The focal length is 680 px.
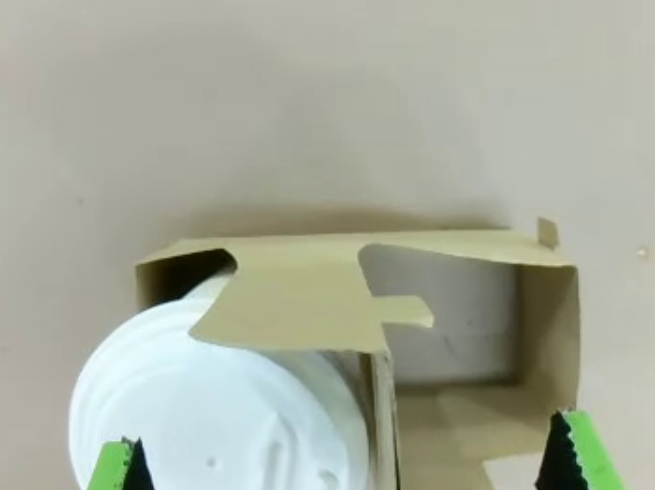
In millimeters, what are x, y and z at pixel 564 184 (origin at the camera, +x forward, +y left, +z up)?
(354, -129, 34)

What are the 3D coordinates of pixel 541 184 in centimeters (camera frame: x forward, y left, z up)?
(35.4, -11.6, 3.3)

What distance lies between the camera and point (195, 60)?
0.34 meters

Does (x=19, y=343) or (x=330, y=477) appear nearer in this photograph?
(x=330, y=477)

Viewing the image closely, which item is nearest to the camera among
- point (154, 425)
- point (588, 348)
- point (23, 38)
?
point (154, 425)

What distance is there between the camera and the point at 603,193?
13.99 inches

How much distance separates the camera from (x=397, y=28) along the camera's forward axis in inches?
13.49

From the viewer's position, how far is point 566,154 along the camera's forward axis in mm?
352

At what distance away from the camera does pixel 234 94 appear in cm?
34.5

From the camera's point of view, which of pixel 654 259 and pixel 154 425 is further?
pixel 654 259

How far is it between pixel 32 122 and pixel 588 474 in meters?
0.33

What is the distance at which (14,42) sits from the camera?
0.34 meters

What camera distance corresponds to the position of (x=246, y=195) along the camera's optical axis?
352 millimetres

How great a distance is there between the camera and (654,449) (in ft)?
1.23

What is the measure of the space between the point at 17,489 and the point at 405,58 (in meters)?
0.34

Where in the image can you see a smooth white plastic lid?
(225, 462)

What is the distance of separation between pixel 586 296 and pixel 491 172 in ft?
0.29

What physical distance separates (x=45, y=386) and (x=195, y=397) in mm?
189
